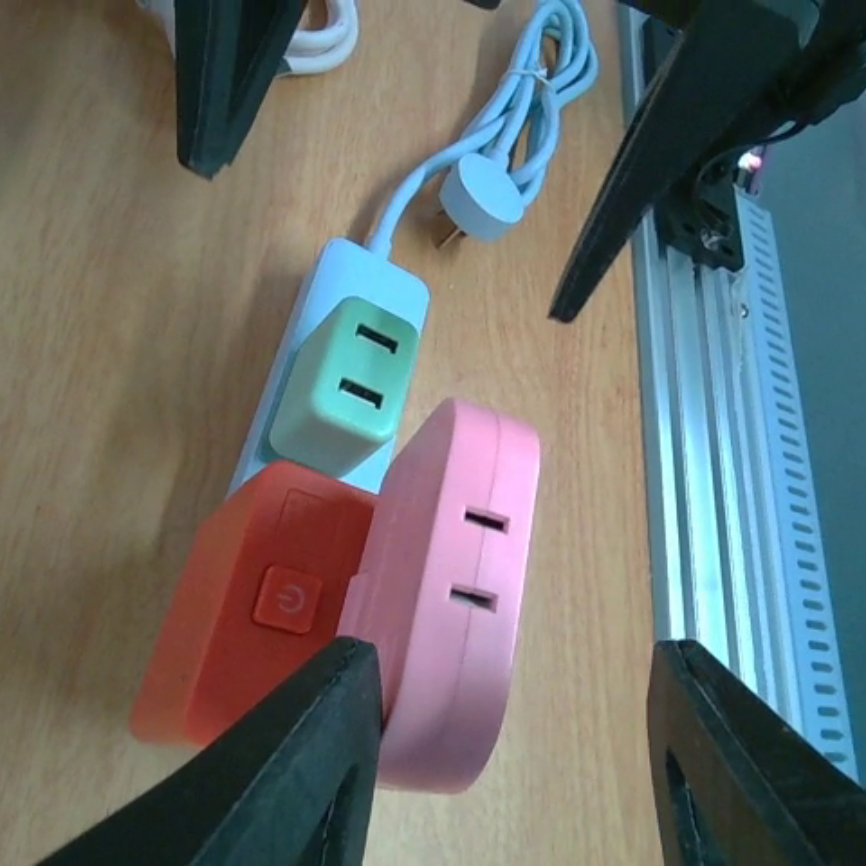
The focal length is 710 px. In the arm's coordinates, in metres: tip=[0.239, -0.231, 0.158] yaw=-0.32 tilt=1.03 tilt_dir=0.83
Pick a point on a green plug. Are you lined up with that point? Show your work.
Green plug: at (347, 386)
Spot straight below the gripper: (470, 684)
Gap right in the image ≈ 0.000 m
Gap up in the image ≈ 0.081 m
Image right, in the arm's axes = (cos(yaw), sin(yaw)) = (cos(-0.32), sin(-0.32)) = (0.949, -0.315)
Image up, in the arm's axes = (-sin(yaw), cos(yaw)) = (0.315, 0.949)
Move = gap right · image right + gap up · image up = 0.000 · (0.949, -0.315) + 0.081 · (0.315, 0.949) = (0.026, 0.077) m
Goal = tip + move = (0.239, -0.231) + (0.026, 0.077) = (0.265, -0.154) m
Distance to move = √(0.026² + 0.077²) = 0.081 m
Lined up (within 0.02 m)? 0.081 ≥ 0.02, so no
